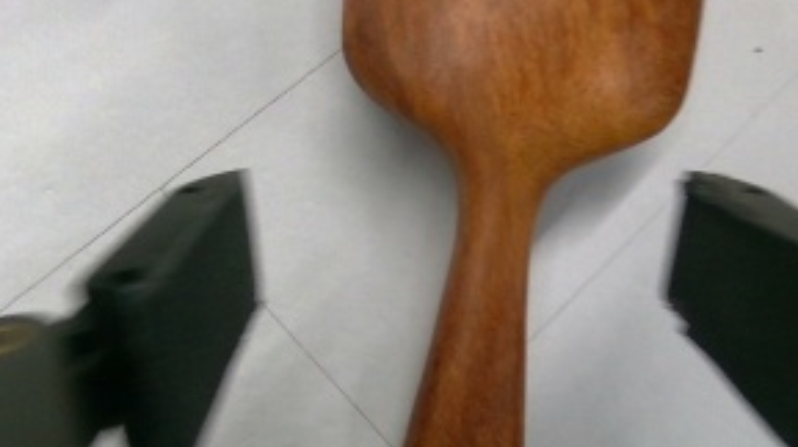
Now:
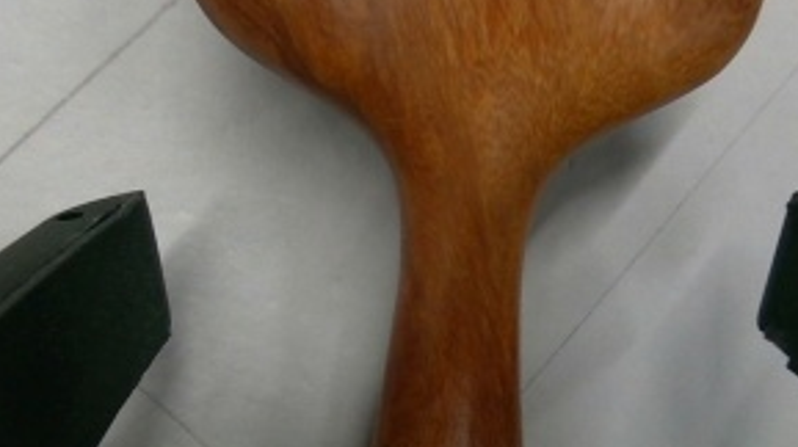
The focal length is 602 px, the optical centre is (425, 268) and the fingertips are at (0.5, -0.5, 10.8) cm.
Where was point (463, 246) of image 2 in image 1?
[496, 222]
